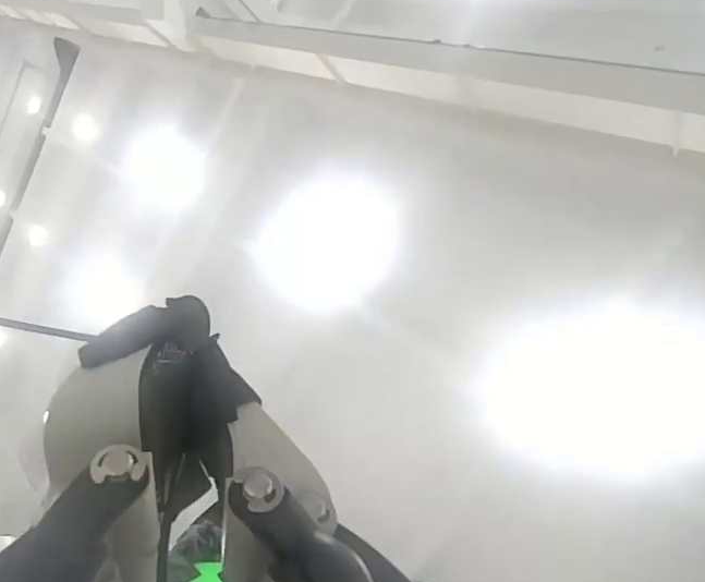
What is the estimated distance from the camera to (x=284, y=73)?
4.917 meters

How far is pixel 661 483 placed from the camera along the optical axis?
4.438 meters

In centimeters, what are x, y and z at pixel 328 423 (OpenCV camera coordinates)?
(-26.2, 134.1, 485.4)

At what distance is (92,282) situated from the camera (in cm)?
503.2

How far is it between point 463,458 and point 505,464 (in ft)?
1.041

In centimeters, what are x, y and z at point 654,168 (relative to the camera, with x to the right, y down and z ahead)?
(198.6, -78.8, 450.0)

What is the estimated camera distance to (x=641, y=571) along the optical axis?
4.436m

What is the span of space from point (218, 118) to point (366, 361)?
2804 mm

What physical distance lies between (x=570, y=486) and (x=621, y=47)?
3239mm

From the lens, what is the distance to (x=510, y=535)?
4655 millimetres

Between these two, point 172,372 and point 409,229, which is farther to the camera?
point 409,229

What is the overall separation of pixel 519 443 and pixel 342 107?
10.891ft

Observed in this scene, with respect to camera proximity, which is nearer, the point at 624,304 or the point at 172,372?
the point at 172,372

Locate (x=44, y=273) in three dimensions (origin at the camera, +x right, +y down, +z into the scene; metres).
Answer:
(-3.650, -0.257, 5.109)

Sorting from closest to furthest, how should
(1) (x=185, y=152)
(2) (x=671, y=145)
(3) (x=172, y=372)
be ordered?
1. (3) (x=172, y=372)
2. (2) (x=671, y=145)
3. (1) (x=185, y=152)

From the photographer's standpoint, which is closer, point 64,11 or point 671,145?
point 671,145

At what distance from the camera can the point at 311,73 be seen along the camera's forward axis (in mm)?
4844

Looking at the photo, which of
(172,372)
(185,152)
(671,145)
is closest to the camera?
(172,372)

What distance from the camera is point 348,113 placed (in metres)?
4.831

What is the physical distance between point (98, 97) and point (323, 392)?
13.327 feet

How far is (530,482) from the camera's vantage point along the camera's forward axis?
462.4 centimetres

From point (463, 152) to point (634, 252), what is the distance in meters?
1.456

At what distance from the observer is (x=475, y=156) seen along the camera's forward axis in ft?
15.482
